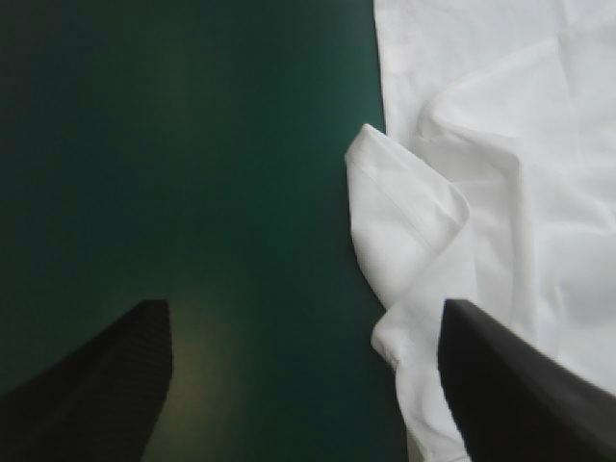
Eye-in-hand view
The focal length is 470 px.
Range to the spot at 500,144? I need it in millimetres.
Depth: 294 mm.
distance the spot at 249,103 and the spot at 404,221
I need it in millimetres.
approx 133 mm
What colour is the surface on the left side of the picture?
Dark green
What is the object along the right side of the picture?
It is a piece of rumpled white fabric.
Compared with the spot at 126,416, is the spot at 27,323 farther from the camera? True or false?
true
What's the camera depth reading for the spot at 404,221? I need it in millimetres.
Roughly 293 mm from the viewpoint.
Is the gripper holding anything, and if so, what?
Nothing; it's not holding anything.
